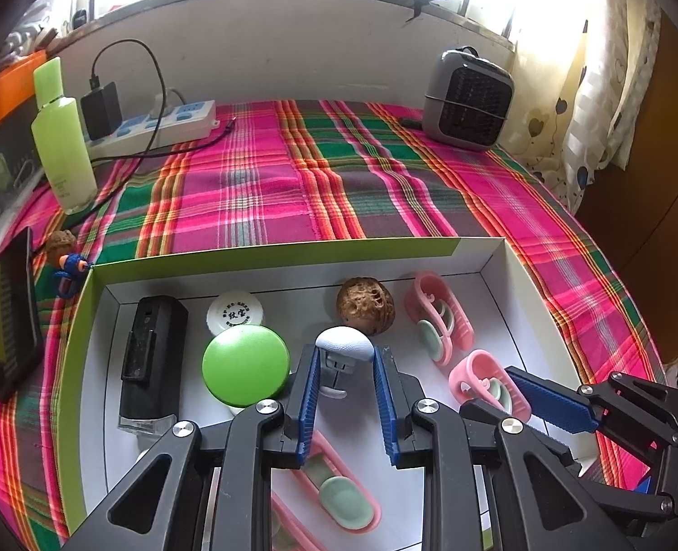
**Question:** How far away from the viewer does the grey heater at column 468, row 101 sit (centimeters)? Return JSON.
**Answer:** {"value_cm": 26.9}

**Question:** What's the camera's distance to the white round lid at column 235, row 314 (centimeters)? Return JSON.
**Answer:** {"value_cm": 11.8}

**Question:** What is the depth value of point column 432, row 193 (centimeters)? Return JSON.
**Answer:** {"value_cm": 23.0}

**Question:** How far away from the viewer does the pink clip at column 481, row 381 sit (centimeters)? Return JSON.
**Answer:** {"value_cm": 10.5}

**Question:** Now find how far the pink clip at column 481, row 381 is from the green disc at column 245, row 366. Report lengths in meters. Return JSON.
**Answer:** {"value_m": 0.099}

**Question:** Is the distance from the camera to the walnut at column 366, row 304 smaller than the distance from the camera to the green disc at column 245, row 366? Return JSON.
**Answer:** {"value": false}

